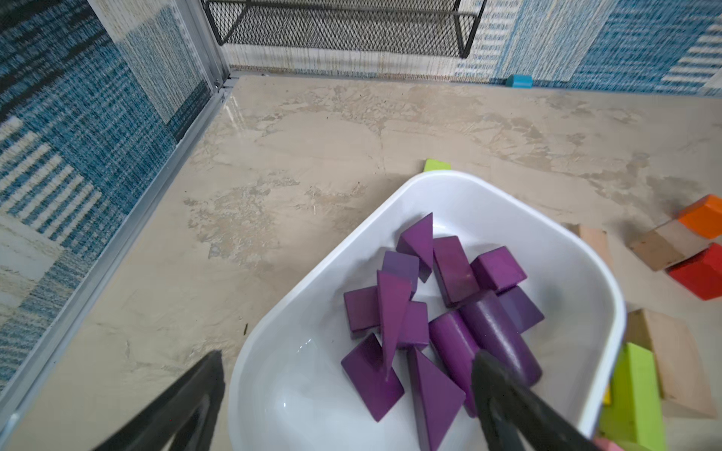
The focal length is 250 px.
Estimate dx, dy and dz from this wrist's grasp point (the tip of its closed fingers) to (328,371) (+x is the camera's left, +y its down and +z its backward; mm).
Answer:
(15, 61, -100)

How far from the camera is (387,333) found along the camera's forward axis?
160 mm

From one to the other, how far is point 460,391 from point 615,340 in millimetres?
92

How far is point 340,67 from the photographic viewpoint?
44.4cm

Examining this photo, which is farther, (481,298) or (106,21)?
(106,21)

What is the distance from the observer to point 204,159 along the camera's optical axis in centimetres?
32.7

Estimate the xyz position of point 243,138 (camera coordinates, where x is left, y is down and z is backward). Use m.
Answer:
(0.144, -0.103, -0.346)

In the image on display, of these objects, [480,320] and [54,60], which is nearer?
[480,320]

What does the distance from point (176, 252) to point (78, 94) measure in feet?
0.653

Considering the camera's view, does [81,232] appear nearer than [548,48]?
Yes

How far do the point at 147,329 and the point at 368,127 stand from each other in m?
0.320

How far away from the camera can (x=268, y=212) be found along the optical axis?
28.0 cm

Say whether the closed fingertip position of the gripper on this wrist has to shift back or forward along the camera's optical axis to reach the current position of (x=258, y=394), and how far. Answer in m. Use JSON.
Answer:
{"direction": "forward", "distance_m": 0.070}

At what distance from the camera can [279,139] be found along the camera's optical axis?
0.344m

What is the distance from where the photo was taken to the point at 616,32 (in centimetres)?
37.5

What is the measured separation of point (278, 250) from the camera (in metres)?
0.255

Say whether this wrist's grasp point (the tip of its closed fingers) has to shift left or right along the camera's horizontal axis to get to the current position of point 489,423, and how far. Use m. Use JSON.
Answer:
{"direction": "right", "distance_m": 0.047}

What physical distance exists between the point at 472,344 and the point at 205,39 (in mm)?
558

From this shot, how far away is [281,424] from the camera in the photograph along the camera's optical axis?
0.175 metres

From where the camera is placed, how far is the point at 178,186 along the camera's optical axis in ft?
0.998

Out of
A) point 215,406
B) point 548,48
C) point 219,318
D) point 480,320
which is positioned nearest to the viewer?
point 215,406

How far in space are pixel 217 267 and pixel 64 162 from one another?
202mm

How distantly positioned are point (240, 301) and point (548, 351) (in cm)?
24.4

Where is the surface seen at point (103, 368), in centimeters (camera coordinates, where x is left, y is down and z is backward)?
(19.7, 11.3, -20.3)

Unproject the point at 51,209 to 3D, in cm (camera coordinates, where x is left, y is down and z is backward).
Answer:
(30.8, -0.9, -26.1)

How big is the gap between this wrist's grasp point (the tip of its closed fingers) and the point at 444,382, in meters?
0.108

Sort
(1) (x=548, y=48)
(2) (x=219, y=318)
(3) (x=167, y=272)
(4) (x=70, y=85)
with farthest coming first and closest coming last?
(1) (x=548, y=48) → (4) (x=70, y=85) → (3) (x=167, y=272) → (2) (x=219, y=318)
